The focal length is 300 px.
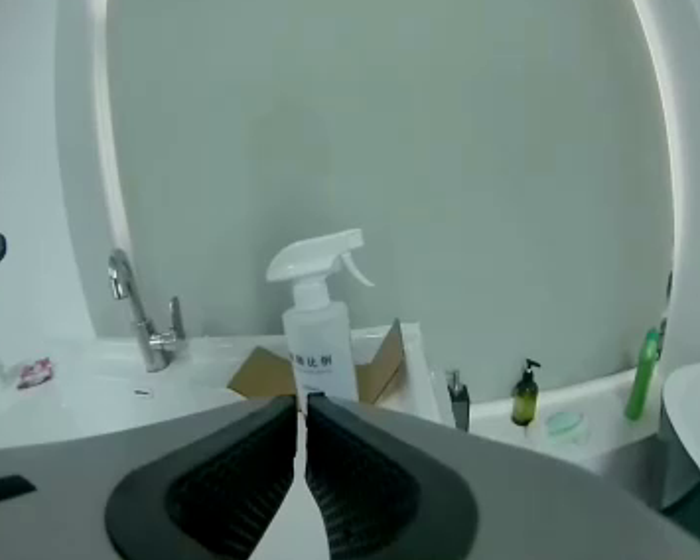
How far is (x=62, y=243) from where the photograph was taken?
1.814ft

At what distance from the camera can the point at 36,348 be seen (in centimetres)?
64.1

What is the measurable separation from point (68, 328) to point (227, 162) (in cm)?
65.8

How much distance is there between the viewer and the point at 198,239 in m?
0.716

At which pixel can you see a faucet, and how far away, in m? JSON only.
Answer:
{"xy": [137, 308], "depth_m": 0.491}

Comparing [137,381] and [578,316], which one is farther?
[578,316]

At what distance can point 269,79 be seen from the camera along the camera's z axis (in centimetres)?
59.3

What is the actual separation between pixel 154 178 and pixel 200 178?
0.494ft

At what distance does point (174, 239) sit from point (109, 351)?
34.1cm

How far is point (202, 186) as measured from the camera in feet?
2.214

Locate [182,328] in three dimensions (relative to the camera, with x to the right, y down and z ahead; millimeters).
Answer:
(-329, 104, 536)

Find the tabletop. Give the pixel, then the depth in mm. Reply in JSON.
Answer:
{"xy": [87, 401], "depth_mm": 463}

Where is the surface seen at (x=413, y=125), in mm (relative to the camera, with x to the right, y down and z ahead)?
(149, -341, 612)

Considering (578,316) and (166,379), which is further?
(578,316)

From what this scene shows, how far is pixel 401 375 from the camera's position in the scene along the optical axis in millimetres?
470

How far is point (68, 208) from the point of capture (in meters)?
0.538

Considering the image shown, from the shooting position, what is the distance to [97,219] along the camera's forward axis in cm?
63.4

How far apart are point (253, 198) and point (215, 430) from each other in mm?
673

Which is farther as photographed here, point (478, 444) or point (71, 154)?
point (71, 154)

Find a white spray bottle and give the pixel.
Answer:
[318, 324]

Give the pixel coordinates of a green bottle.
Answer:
(645, 375)
